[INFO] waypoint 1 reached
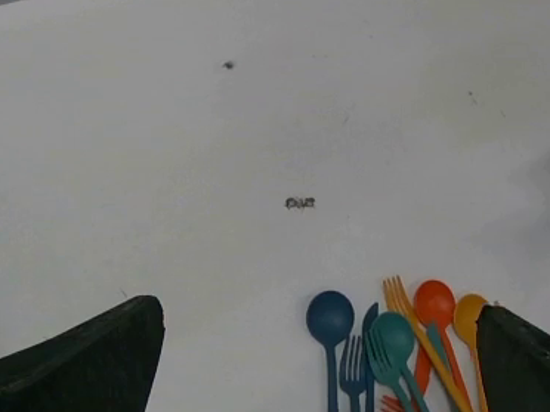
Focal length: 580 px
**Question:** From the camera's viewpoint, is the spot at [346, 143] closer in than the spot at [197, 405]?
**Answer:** nope

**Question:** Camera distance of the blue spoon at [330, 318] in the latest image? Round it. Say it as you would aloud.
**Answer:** forty-seven centimetres

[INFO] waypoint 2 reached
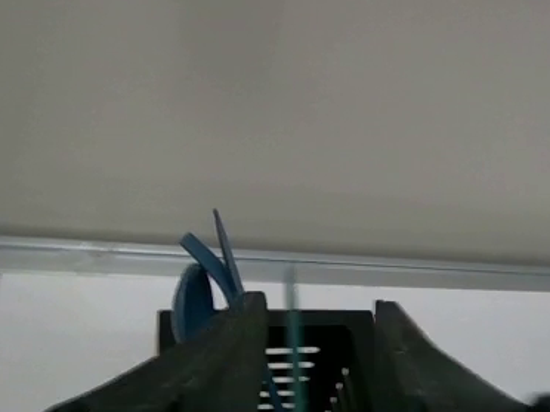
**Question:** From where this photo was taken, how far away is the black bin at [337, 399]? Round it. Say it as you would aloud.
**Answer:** twenty-nine centimetres

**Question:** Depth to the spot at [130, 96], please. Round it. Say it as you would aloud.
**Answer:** forty-three centimetres

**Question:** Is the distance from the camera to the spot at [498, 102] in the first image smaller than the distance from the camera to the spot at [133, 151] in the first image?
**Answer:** nope

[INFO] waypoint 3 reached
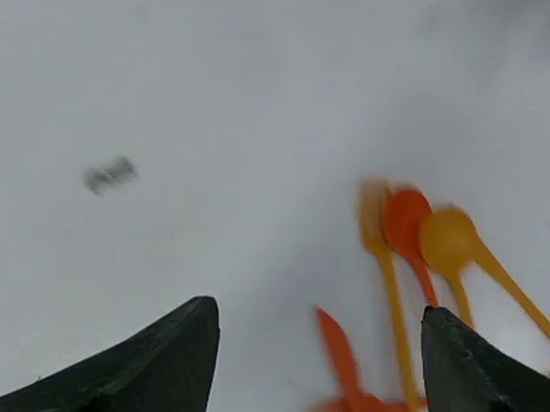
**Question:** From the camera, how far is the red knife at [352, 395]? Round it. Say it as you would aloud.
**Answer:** thirty-four centimetres

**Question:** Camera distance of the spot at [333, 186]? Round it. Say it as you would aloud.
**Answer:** thirty-eight centimetres

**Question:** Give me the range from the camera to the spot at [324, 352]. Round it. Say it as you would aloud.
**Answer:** thirty-five centimetres

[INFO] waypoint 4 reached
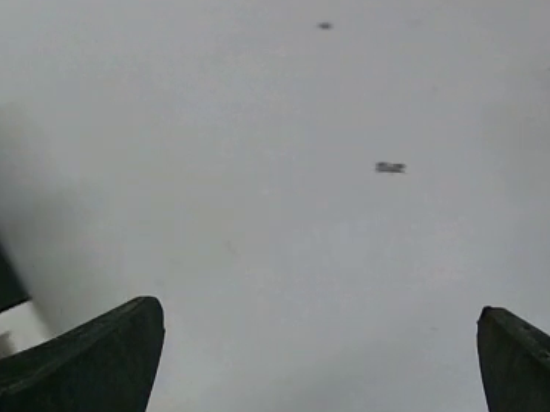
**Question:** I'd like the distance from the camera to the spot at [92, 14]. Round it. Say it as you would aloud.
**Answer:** fifty-five centimetres

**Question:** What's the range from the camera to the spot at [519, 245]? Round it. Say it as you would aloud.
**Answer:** fifty-five centimetres

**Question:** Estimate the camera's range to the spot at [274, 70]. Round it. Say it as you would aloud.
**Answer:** fifty-seven centimetres

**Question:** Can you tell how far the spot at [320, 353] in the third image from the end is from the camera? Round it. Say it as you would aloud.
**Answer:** twenty-nine centimetres

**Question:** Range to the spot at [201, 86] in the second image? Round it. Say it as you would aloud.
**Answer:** forty-two centimetres

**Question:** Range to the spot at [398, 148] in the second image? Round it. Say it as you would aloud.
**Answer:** forty-seven centimetres

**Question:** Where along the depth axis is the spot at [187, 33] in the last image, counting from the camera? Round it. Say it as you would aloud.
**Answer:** fifty-seven centimetres

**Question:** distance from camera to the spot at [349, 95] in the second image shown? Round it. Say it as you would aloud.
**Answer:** forty-four centimetres

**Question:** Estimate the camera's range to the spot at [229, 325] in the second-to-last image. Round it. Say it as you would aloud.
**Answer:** thirty-five centimetres

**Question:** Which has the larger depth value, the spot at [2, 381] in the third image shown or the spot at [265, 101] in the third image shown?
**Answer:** the spot at [265, 101] in the third image shown

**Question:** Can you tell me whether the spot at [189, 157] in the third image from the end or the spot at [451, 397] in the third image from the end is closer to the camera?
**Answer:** the spot at [451, 397] in the third image from the end

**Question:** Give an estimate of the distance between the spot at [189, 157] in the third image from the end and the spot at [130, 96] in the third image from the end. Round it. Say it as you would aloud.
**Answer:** six centimetres

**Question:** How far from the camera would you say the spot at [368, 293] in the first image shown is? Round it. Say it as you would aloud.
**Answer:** fifty-one centimetres

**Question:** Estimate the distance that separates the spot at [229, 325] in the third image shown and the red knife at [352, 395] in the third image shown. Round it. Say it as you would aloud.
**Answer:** eight centimetres

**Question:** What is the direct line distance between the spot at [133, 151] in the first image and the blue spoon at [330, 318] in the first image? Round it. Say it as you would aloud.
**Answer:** twenty-three centimetres

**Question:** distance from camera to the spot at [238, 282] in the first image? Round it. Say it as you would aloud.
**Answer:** forty-nine centimetres

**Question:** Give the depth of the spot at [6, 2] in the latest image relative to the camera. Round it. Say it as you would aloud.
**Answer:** fifty-four centimetres

